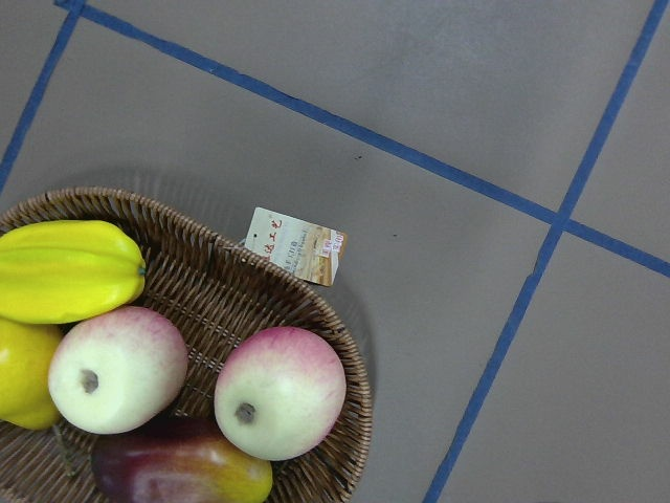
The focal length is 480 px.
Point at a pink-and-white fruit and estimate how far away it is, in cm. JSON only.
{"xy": [280, 392], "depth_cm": 28.2}
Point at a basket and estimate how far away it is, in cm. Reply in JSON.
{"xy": [215, 288], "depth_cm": 35.7}
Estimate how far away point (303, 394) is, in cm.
28.4
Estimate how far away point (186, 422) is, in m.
0.33
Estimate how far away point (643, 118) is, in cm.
36.1
